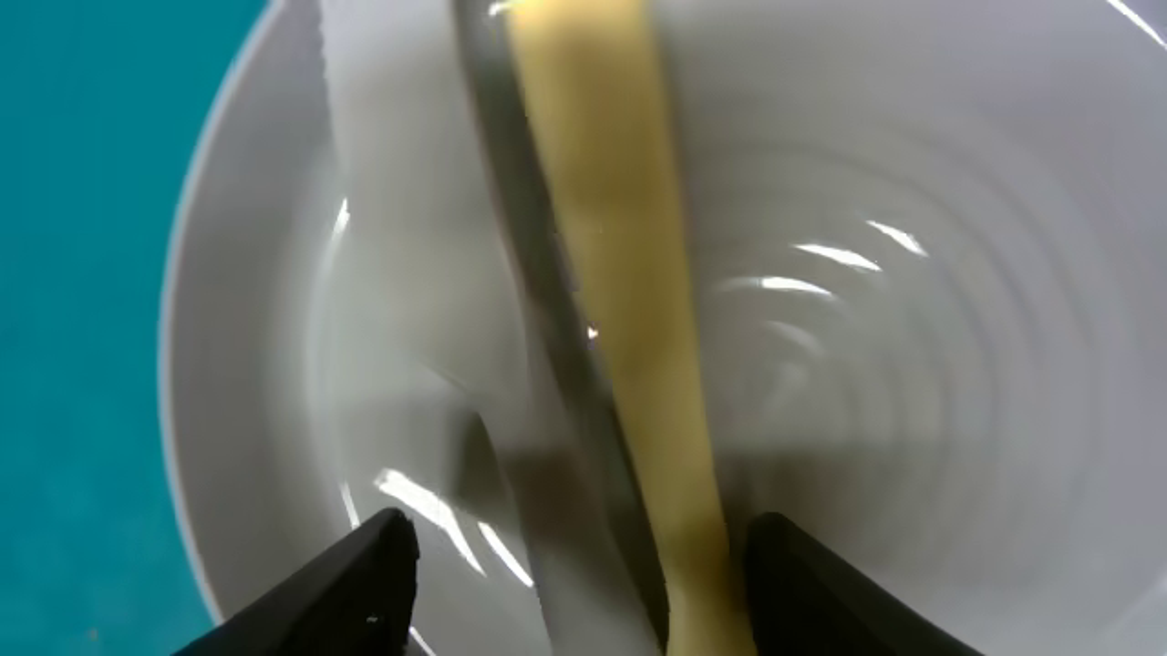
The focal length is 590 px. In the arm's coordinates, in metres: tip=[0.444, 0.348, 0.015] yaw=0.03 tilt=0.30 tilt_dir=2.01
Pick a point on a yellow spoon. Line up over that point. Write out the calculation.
Yellow spoon: pixel (611, 274)
Where the gripper would land: (577, 542)
Error right in the image ≈ 0.005 m
Error up in the image ≈ 0.044 m
Image right, in the arm's axes = (cos(yaw), sin(yaw)) = (cos(0.03), sin(0.03)) = (1.000, 0.030)
Image up, in the arm's axes = (-sin(yaw), cos(yaw)) = (-0.030, 1.000)
Move = error right × image right + error up × image up = 0.005 × (1.000, 0.030) + 0.044 × (-0.030, 1.000) = (0.004, 0.044) m
Goal = tip + move = (0.444, 0.348) + (0.004, 0.044) = (0.448, 0.392) m
Distance to move = √(0.004² + 0.044²) = 0.044 m
Lined up already (within 0.02 m)? 0.044 ≥ 0.02, so no
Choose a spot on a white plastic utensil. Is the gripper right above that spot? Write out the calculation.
White plastic utensil: pixel (394, 237)
Where the gripper would land: (577, 542)
Error right in the image ≈ -0.029 m
Error up in the image ≈ 0.049 m
Image right, in the arm's axes = (cos(yaw), sin(yaw)) = (cos(0.03), sin(0.03)) = (1.000, 0.030)
Image up, in the arm's axes = (-sin(yaw), cos(yaw)) = (-0.030, 1.000)
Move = error right × image right + error up × image up = -0.029 × (1.000, 0.030) + 0.049 × (-0.030, 1.000) = (-0.030, 0.048) m
Goal = tip + move = (0.444, 0.348) + (-0.030, 0.048) = (0.414, 0.396) m
Distance to move = √((-0.030)² + 0.048²) = 0.057 m
Lined up (within 0.02 m)? 0.057 ≥ 0.02, so no
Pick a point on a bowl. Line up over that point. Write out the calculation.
Bowl: pixel (912, 365)
Where the gripper would land: (577, 542)
Error right in the image ≈ 0.053 m
Error up in the image ≈ 0.029 m
Image right, in the arm's axes = (cos(yaw), sin(yaw)) = (cos(0.03), sin(0.03)) = (1.000, 0.030)
Image up, in the arm's axes = (-sin(yaw), cos(yaw)) = (-0.030, 1.000)
Move = error right × image right + error up × image up = 0.053 × (1.000, 0.030) + 0.029 × (-0.030, 1.000) = (0.052, 0.031) m
Goal = tip + move = (0.444, 0.348) + (0.052, 0.031) = (0.496, 0.379) m
Distance to move = √(0.052² + 0.031²) = 0.061 m
Lined up already (within 0.02 m)? 0.061 ≥ 0.02, so no
